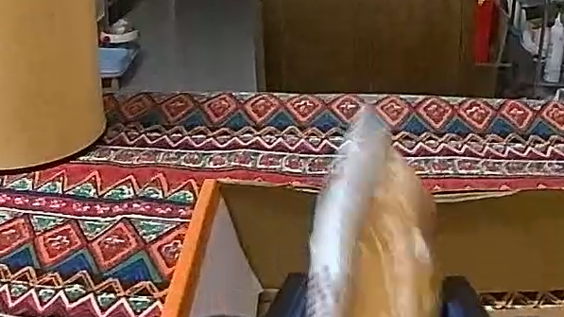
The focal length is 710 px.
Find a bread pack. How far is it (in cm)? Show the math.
Position in the image: (382, 289)
Opposite edges: (307, 282), (440, 286)
Apparent span = √((440 − 307)² + (286 − 282)²) = 133 px
Actual span ≈ 2.5 cm
Depth = focal length × actual span ÷ apparent span = 710 × 2.5 ÷ 133 = 13.3 cm
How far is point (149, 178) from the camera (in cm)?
46.1
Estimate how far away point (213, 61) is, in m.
2.982
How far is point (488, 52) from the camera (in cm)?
191.5
